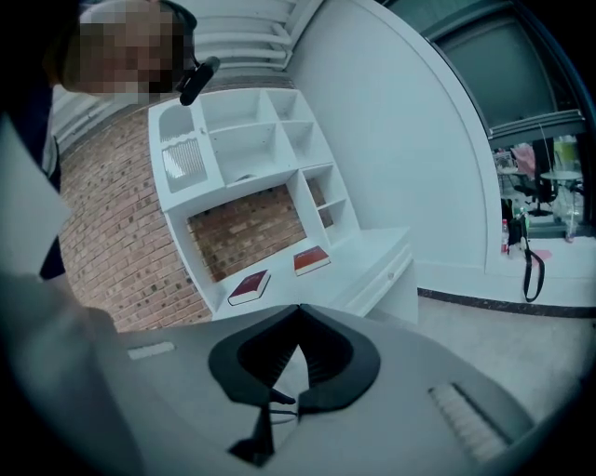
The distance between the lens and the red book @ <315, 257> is 67.8cm.
